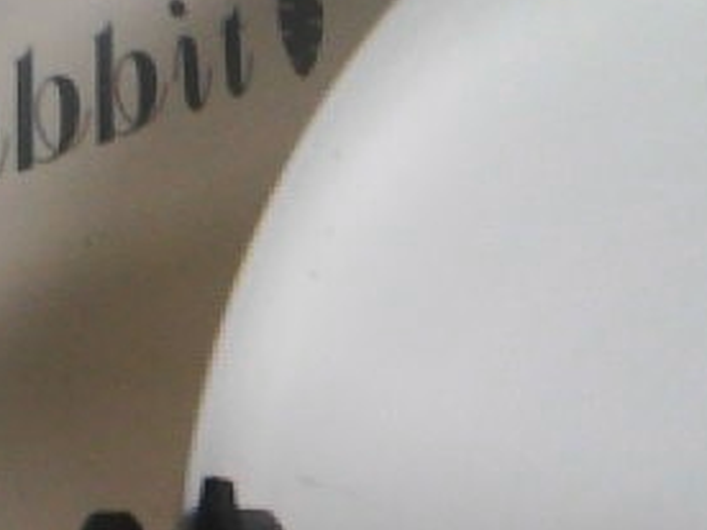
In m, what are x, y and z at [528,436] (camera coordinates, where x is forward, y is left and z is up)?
(0.160, -0.021, -0.021)

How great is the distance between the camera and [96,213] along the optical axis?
179 millimetres

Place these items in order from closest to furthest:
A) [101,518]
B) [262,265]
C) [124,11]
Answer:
1. [101,518]
2. [262,265]
3. [124,11]

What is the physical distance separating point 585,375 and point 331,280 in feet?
0.12

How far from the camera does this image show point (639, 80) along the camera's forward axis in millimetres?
168

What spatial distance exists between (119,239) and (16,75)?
0.03 metres

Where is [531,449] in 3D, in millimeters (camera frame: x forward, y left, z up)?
(160, -22, -23)

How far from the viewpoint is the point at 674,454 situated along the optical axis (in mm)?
171

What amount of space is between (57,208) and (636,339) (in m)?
0.08

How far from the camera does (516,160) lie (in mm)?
160

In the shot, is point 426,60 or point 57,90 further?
point 57,90

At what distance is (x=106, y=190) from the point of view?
0.18 m

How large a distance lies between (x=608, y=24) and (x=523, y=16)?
13 millimetres

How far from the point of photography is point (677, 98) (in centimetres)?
17.1

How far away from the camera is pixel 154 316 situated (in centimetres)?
18.0

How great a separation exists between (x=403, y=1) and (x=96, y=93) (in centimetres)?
5.8

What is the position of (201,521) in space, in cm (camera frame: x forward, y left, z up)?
(12.0, 1.5, -2.5)

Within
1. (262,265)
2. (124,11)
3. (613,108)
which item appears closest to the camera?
(262,265)

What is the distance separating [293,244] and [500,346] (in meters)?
0.03

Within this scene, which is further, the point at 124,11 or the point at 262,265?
the point at 124,11

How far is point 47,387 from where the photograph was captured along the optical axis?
171 millimetres

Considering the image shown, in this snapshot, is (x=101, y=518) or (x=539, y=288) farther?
(x=539, y=288)

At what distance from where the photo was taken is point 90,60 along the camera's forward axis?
18.4cm
